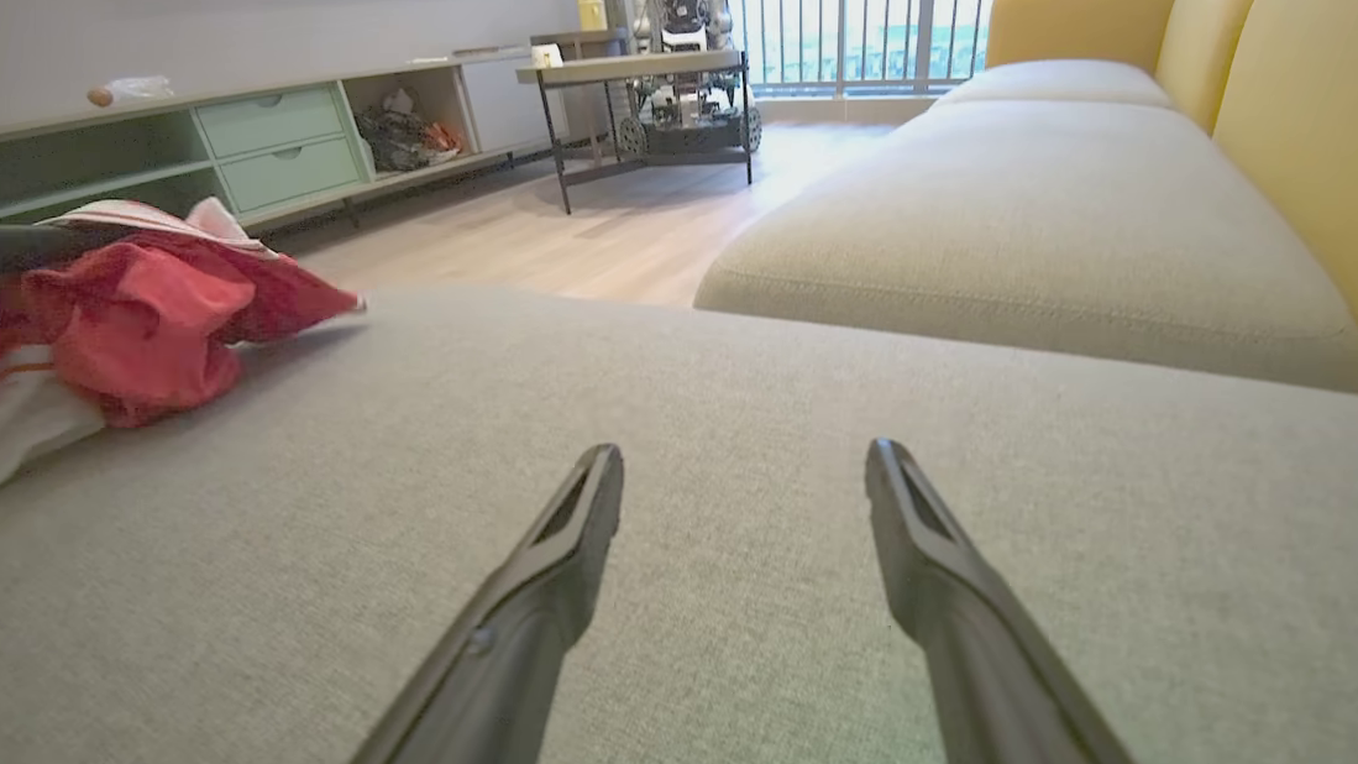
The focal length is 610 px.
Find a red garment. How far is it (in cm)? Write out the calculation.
Location: (142, 310)
Edges: (120, 242), (173, 409)
Span in the image = √((173 − 120)² + (409 − 242)²) = 175 px
Actual span ≈ 8.5 cm
Distance from the camera = focal length × actual span / span in the image = 610 × 8.5 / 175 = 29.6 cm
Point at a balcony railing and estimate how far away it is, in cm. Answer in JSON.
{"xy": [850, 32], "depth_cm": 359.0}
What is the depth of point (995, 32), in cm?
240.7
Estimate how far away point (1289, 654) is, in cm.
15.5
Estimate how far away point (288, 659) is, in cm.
18.4
